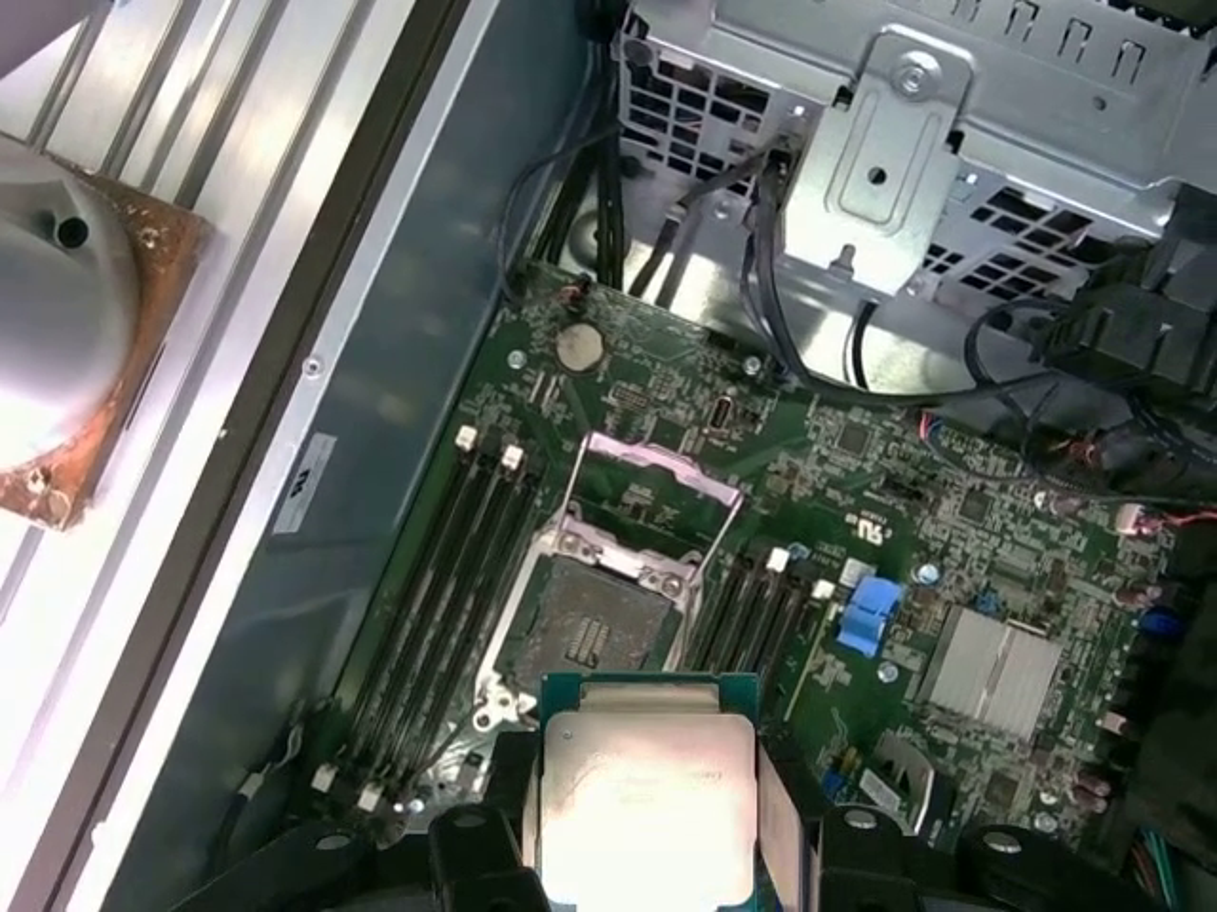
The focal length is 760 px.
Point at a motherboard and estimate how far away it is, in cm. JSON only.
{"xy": [639, 504], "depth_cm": 32.0}
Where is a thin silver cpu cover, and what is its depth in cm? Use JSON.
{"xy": [649, 793], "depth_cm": 14.9}
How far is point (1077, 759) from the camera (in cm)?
30.9
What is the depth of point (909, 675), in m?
0.313
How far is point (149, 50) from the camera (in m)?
0.354
